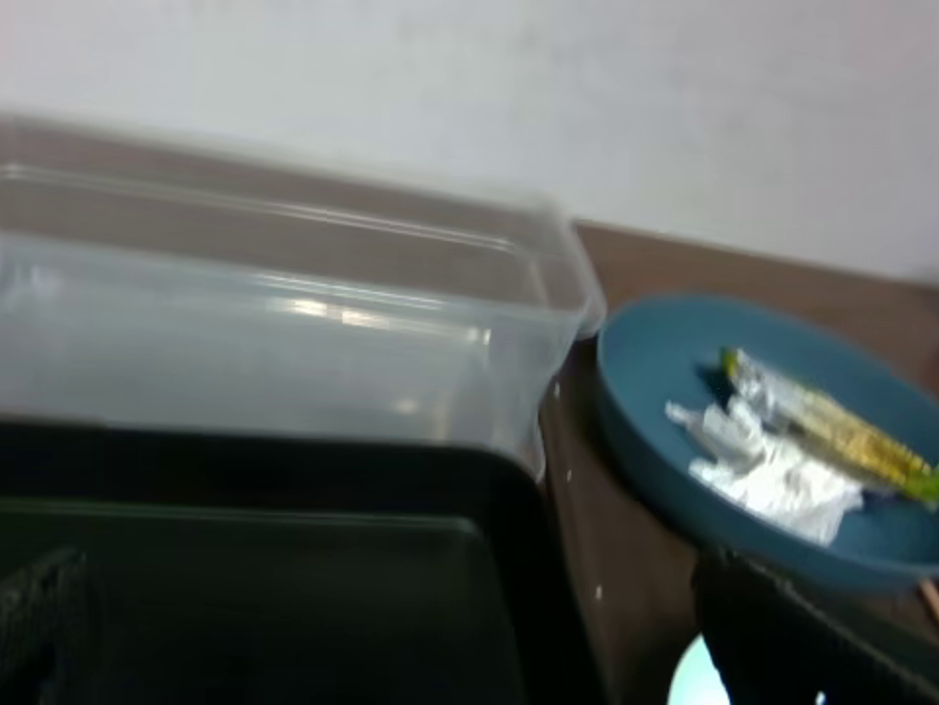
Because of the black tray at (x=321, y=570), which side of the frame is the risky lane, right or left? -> left
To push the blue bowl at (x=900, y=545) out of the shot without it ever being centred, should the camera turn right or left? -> left
